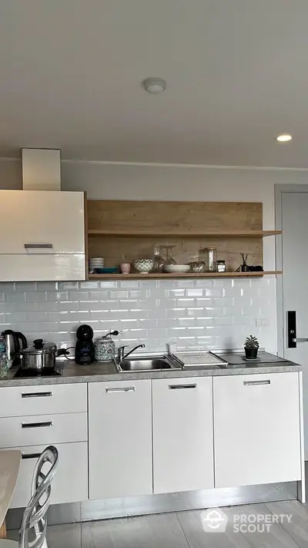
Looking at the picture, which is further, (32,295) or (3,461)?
(32,295)

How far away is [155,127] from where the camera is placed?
8.55 ft

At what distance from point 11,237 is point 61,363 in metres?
0.98

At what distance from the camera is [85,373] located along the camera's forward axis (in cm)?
279

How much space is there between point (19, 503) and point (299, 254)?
280 cm

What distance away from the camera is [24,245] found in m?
2.88

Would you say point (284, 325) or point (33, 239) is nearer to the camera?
point (33, 239)

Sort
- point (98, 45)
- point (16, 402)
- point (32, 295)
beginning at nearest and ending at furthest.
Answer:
point (98, 45) < point (16, 402) < point (32, 295)

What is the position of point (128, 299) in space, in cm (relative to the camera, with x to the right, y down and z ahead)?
(-20, 20, 334)

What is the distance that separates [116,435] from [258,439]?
96 cm

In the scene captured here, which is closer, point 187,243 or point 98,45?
point 98,45

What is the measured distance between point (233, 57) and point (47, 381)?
2.08 meters

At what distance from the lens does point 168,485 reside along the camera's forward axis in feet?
9.09

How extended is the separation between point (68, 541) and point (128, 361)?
3.98ft

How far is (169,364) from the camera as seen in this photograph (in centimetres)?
313

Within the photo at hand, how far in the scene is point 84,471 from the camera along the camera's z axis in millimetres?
2680

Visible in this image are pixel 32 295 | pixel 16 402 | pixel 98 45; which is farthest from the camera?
pixel 32 295

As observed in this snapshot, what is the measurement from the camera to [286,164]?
349 centimetres

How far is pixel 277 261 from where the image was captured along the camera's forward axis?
3.56 m

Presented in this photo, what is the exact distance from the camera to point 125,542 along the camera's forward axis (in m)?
2.50

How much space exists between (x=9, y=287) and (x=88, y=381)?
3.32 feet

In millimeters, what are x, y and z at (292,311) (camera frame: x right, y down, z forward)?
(1170, 319, 3584)

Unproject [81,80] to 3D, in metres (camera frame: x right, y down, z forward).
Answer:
(-0.34, -0.91, 1.99)
